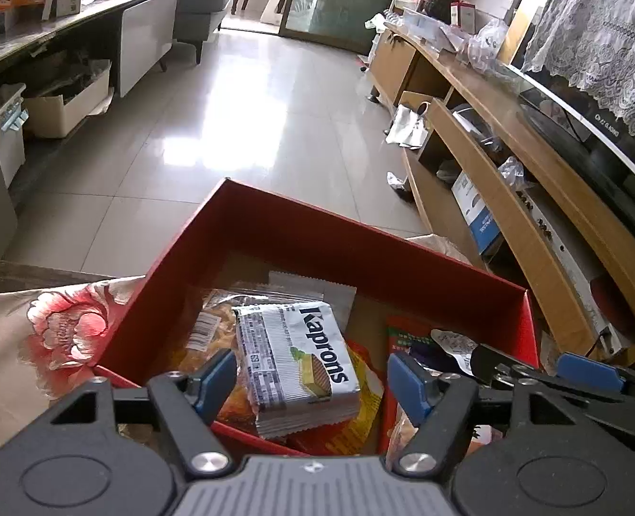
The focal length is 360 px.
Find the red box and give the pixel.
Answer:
(310,239)

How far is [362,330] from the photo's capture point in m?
0.285

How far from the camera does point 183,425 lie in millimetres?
71

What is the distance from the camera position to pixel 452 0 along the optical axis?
3.491 feet

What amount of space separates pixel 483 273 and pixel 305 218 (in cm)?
15.3

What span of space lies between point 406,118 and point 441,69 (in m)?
0.228

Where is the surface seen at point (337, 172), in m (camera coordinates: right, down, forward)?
(0.057, -0.241, 0.987)

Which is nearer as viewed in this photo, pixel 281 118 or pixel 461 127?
pixel 461 127

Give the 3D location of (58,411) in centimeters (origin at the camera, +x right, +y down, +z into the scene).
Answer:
(-6.4, 3.7, 6.5)

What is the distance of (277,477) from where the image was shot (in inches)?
2.15

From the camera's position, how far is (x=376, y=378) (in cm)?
24.4

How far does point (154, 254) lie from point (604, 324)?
0.734 meters

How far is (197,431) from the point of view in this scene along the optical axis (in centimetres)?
7.0

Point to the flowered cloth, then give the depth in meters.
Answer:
(67, 325), 0.219 meters

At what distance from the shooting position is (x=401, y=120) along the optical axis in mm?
973

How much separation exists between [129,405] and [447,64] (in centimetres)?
98.9

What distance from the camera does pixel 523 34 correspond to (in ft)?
2.240

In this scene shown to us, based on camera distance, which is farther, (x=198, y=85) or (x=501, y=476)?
(x=198, y=85)

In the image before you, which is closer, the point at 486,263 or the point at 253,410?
the point at 253,410
